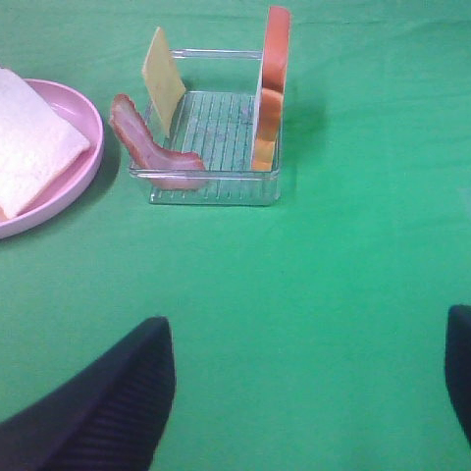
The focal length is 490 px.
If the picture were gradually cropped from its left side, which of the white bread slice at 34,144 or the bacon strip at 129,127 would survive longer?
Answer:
the bacon strip
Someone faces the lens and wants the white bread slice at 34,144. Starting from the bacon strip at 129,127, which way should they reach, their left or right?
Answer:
right
